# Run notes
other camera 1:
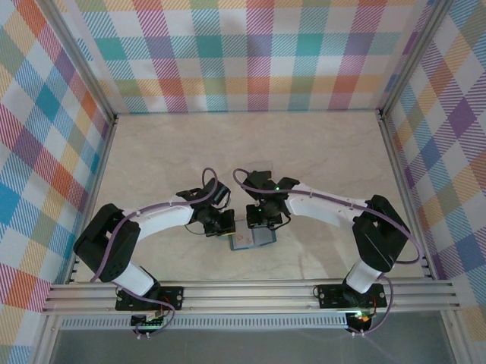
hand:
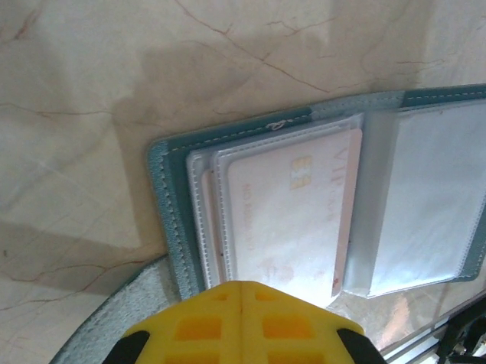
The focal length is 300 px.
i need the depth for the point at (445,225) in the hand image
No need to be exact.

I'd say 13 cm.

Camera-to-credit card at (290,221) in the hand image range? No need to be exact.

Maybe 11 cm.

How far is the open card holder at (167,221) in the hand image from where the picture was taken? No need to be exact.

Estimated at 9 cm.

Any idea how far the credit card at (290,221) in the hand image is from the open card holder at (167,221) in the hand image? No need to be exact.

Close to 4 cm.

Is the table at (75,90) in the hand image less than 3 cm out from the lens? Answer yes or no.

no

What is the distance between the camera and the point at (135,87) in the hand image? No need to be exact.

8 cm from the camera.

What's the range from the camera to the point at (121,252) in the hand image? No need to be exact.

Depth: 10 cm.

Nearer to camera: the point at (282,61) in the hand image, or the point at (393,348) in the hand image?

The point at (282,61) in the hand image is the nearer one.

